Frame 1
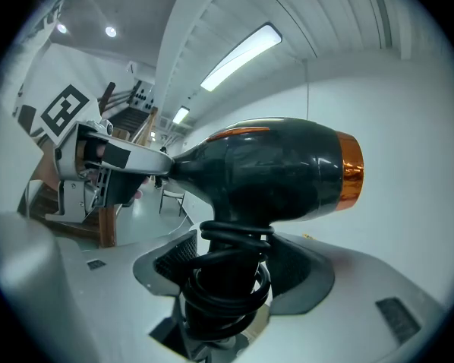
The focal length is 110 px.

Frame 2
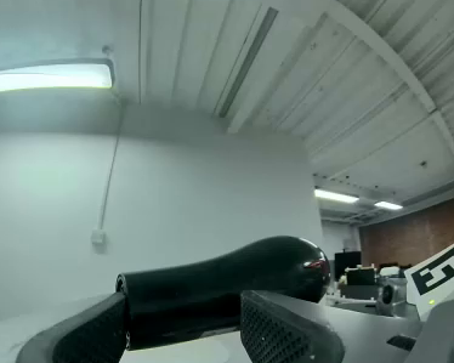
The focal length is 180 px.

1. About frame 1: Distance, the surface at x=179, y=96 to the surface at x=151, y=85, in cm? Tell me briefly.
Approximately 465 centimeters.
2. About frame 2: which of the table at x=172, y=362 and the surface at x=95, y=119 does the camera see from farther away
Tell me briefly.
I think the surface at x=95, y=119.
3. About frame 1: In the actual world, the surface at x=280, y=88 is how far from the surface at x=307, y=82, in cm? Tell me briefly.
The distance is about 31 centimeters.
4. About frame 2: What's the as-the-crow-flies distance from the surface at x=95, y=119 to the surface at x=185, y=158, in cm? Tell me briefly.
About 87 centimeters.
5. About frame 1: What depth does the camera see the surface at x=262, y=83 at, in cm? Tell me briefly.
About 121 centimeters.
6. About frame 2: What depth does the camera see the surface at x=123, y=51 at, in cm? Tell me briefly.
107 centimeters.
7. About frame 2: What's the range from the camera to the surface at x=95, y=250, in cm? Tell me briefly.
It's 93 centimeters away.
